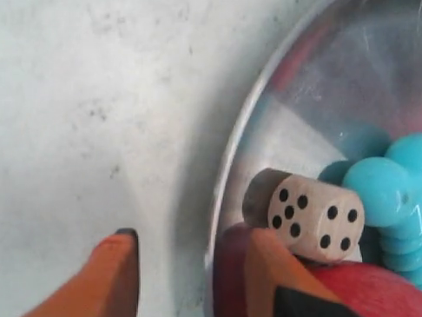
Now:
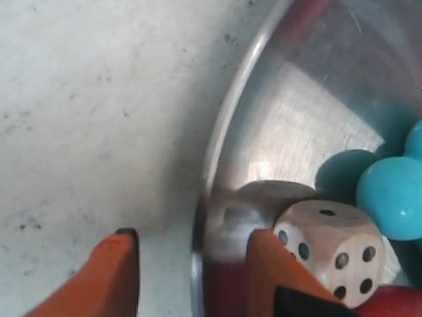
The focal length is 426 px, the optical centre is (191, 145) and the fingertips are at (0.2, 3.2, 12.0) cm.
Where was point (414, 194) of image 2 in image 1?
[393, 182]
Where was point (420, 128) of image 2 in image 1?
[398, 145]
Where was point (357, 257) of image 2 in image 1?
[343, 214]
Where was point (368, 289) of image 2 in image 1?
[347, 247]
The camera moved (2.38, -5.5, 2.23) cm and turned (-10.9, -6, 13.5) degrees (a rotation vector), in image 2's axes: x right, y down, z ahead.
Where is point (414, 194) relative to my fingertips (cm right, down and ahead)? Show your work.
In image 1: (393, 182)
Lens distortion: small
Corrected for the turn = (393, 182) rotated by (10.9, 6, -13.5) degrees = (447, 44)
Shift in y = 44 - 194 = -150 px
Pixels from centre = 44 - 145 = -101 px
Depth = (focal length × move down - pixels from centre × move ahead) / shift = (426 × (-5.5) - (-101) × 2.23) / (-150) = (-2343 - (-225.23)) / (-150) = -2117.77 / (-150) = 14.1 cm
Right of the camera = (x - centre x) × depth / focal length = (414 - 191) × 14.1 / 426 = 7.4 cm
Down from the camera = (y - centre y) × depth / focal length = (194 - 145) × 14.1 / 426 = 1.6 cm
Offset = (right, down, depth) - fingertips = (7.4, 1.6, 14.1) - (0.2, 3.2, 12.0) = (7.2, -1.6, 2.1) cm
Is that point where the fingertips would close? no
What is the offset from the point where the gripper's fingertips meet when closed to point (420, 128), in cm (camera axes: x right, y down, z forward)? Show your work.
In image 1: (398, 145)
Lens distortion: small
Corrected for the turn = (398, 145) rotated by (10.9, 6, -13.5) degrees = (447, 2)
Shift in y = 2 - 128 = -126 px
Pixels from centre = 2 - 145 = -143 px
Depth = (focal length × move down - pixels from centre × move ahead) / shift = (426 × (-5.5) - (-143) × 2.23) / (-126) = (-2343 - (-318.89)) / (-126) = -2024.11 / (-126) = 16.1 cm
Right of the camera = (x - centre x) × depth / focal length = (420 - 191) × 16.1 / 426 = 8.7 cm
Down from the camera = (y - centre y) × depth / focal length = (128 - 145) × 16.1 / 426 = -0.6 cm
Offset = (right, down, depth) - fingertips = (8.7, -0.6, 16.1) - (0.2, 3.2, 12.0) = (8.5, -3.8, 4.1) cm
Is that point where the fingertips would close? no
